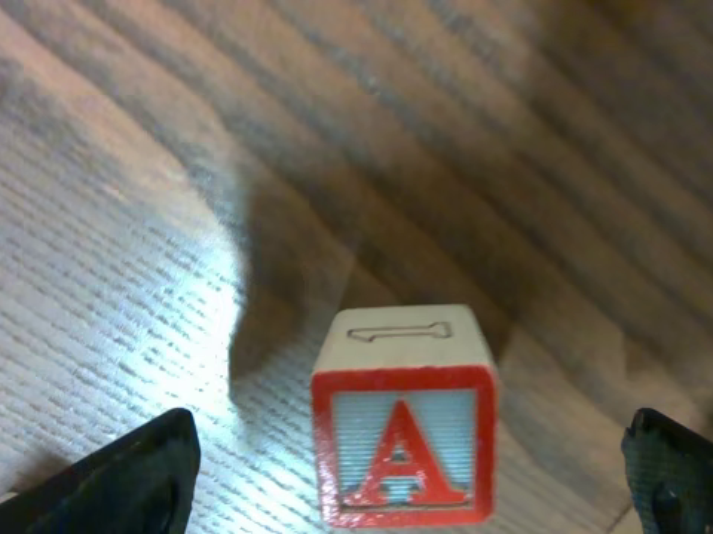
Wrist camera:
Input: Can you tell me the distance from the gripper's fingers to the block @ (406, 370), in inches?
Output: 1.0 inches
